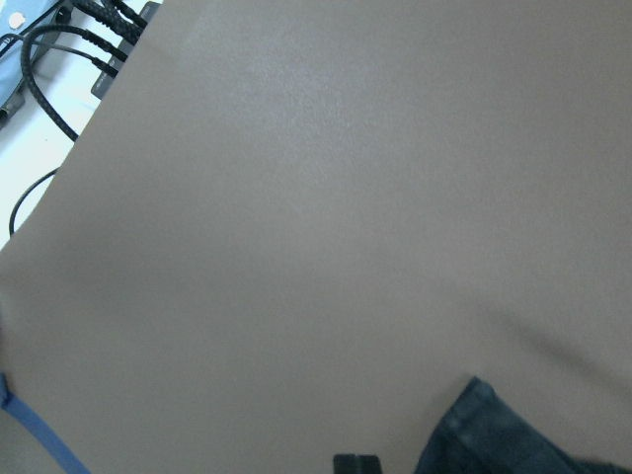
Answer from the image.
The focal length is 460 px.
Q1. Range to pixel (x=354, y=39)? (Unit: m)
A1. ~0.23 m

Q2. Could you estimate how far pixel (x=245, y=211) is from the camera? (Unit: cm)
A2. ~23 cm

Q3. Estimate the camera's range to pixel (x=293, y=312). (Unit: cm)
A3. ~22 cm

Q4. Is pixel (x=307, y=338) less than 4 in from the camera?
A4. No

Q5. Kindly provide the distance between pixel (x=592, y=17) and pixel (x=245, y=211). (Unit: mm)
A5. ~184 mm

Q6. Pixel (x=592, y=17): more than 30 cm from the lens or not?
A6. No

